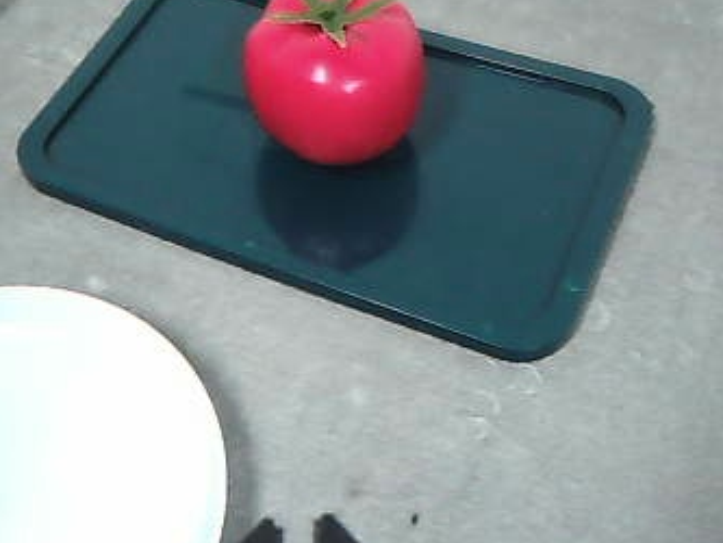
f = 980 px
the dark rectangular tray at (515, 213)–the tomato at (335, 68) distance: 4.0 in
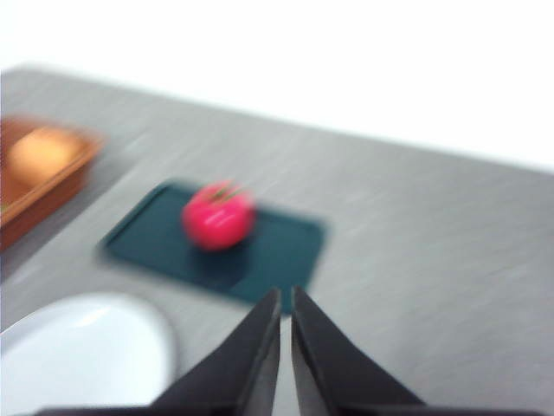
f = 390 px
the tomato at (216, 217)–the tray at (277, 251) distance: 3.7 in
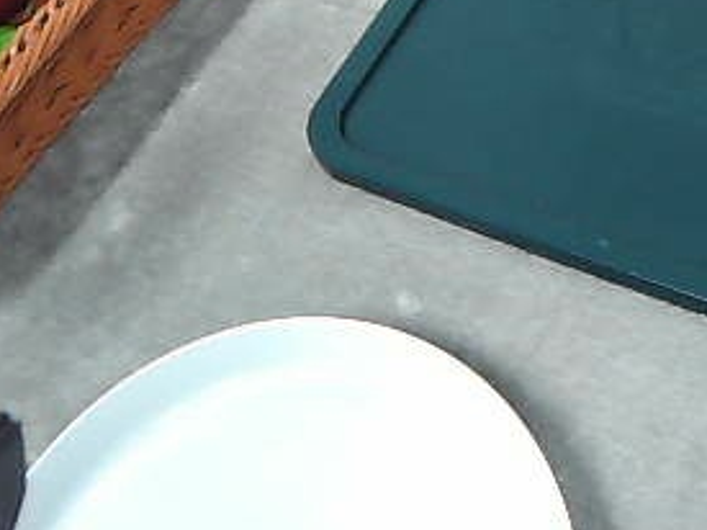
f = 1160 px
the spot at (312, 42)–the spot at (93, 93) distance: 3.7 in
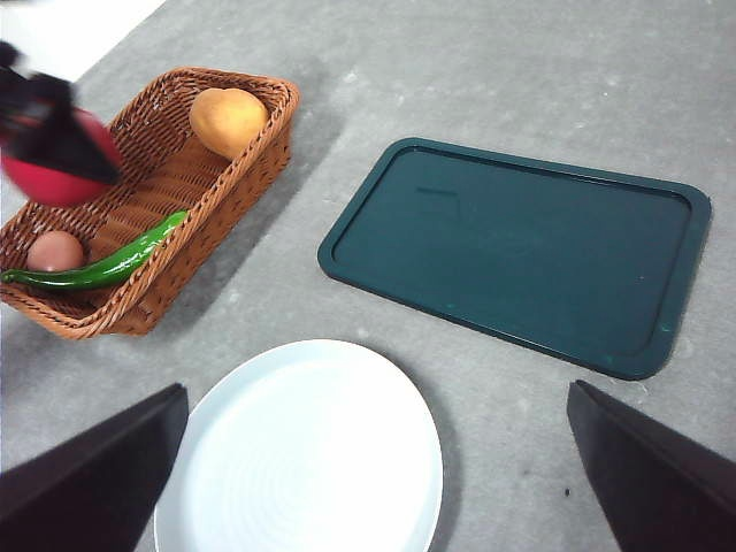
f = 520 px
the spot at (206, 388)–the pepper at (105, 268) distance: 5.6 in
